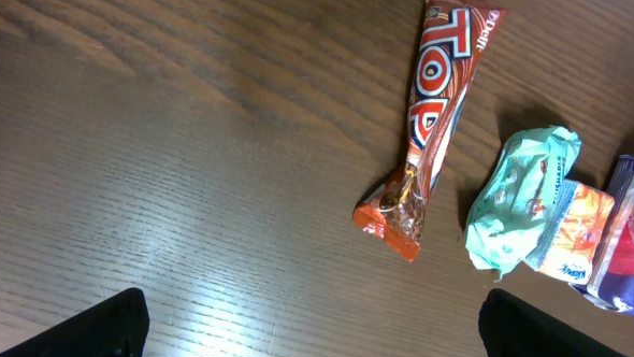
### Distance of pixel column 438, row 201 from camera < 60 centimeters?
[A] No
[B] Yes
B

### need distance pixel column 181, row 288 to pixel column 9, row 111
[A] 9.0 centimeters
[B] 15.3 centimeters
B

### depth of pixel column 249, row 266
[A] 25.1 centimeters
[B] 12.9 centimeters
A

